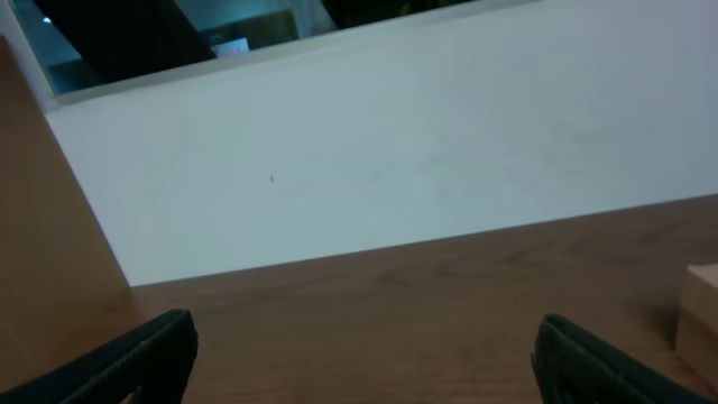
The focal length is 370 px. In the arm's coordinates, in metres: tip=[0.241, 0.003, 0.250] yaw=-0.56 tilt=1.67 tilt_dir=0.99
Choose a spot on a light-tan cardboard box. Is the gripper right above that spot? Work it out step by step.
Light-tan cardboard box: pixel (697, 337)
Where the gripper would land: below the picture
Offset right in the picture ~ 0.265 m
Offset up in the picture ~ 0.184 m
Picture right, in the arm's axes = (cos(yaw), sin(yaw)) = (cos(-0.56), sin(-0.56)) = (0.847, -0.531)
Picture up, in the arm's axes = (-sin(yaw), cos(yaw)) = (0.531, 0.847)
Move = offset right * picture right + offset up * picture up = 0.265 * (0.847, -0.531) + 0.184 * (0.531, 0.847) = (0.322, 0.015) m
New position = tip + move = (0.241, 0.003) + (0.322, 0.015) = (0.563, 0.018) m
Length of the move = sqrt(0.322**2 + 0.015**2) = 0.322 m
Lined up (within 0.02 m)? 0.322 >= 0.02, so no
